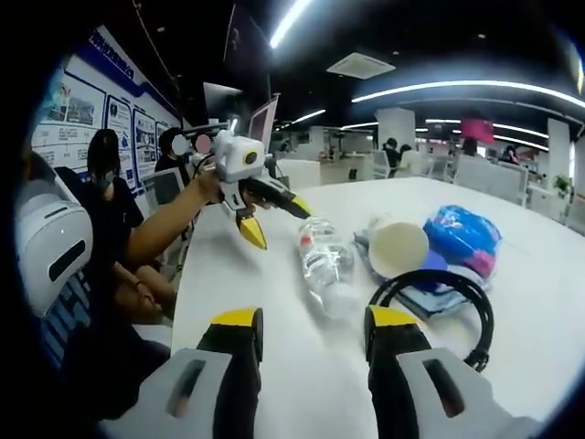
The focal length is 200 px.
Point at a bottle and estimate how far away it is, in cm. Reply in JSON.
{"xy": [327, 256], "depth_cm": 19.2}
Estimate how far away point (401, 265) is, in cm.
19.8
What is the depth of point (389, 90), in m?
3.513
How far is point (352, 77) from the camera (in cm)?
320.4
